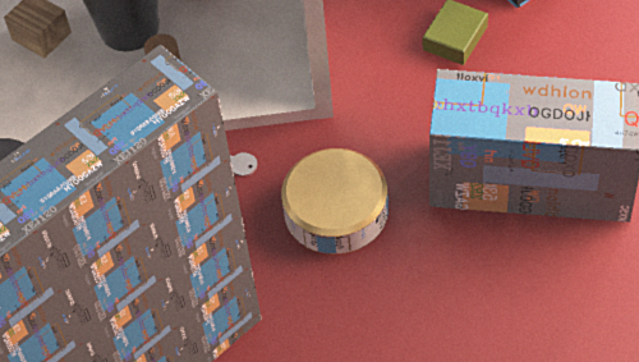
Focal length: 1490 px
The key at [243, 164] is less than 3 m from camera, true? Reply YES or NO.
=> YES
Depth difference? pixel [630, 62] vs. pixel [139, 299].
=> 0.275 m
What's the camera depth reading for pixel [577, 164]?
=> 1.144 m
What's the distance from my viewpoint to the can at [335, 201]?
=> 1.189 m
